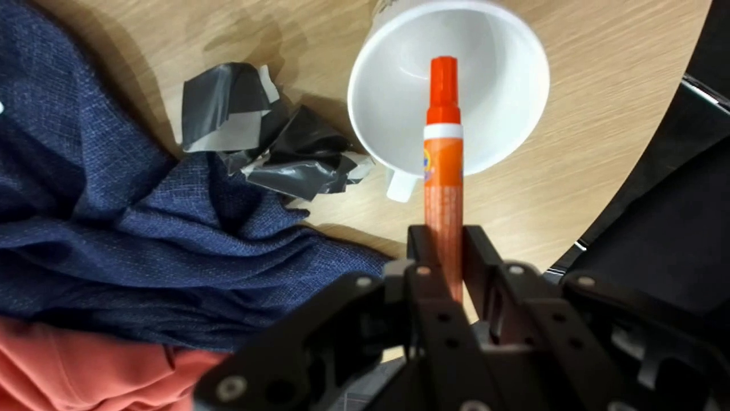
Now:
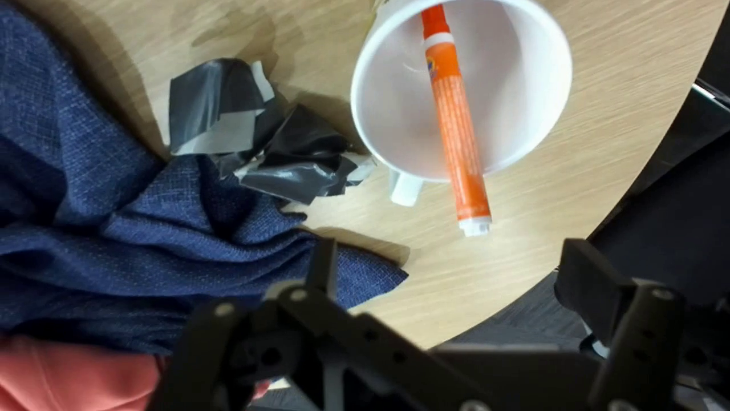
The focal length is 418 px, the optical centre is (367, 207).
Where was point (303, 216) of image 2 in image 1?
[306, 212]
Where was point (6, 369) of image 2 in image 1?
[26, 353]
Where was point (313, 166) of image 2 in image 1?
[315, 165]
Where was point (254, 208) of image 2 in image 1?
[260, 204]
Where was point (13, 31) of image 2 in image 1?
[41, 36]
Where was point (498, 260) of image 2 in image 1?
hidden
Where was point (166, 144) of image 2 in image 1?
[178, 142]
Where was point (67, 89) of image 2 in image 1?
[89, 90]
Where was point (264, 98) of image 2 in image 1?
[270, 100]
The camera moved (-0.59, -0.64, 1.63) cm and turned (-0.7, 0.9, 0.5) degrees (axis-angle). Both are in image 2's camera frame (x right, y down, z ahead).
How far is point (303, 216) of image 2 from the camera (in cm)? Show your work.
Same point in image 1: (306, 212)
Lens distortion: small
Corrected for the turn = (306, 212) rotated by (0.7, -0.9, -0.5) degrees = (299, 207)
Disparity in y = 207 − 216 = -9 px, too small to triangulate
Depth ≈ 33.2 cm
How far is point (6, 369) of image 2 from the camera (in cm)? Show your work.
Same point in image 1: (26, 353)
Lens distortion: small
Corrected for the turn = (26, 353) rotated by (0.7, -0.9, -0.5) degrees = (18, 352)
Disparity in y = 352 − 369 = -17 px
Pixels from centre = 352 − 207 = 145 px
Depth = (focal length × move down − pixels from centre × move ahead) / disparity = (418 × (-0.64) − 145 × 1.63) / (-17) = (-267.52 − 236.35) / (-17) = -503.87 / (-17) = 29.6 cm
